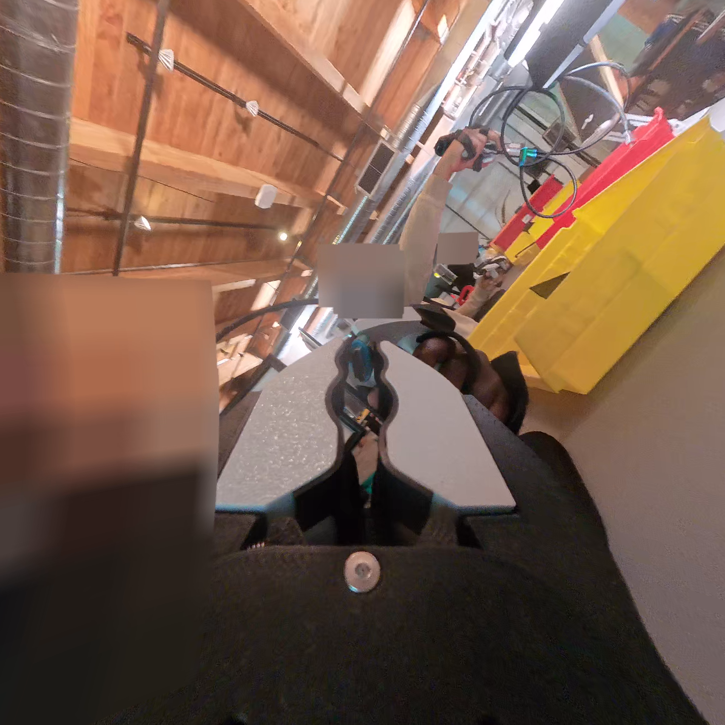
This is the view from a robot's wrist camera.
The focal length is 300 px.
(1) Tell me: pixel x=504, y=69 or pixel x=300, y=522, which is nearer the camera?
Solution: Pixel x=300, y=522 is nearer.
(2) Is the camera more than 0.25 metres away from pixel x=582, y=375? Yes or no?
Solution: yes
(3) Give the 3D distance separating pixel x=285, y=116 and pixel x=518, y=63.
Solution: Straight line: 3.59 metres.
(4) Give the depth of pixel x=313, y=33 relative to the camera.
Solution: It's roughly 2.88 metres from the lens.
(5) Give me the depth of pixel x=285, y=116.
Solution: Estimated at 3.30 metres.
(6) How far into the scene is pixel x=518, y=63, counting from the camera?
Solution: 0.61 metres from the camera.
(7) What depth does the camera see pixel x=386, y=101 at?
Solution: 4.35 metres or so.
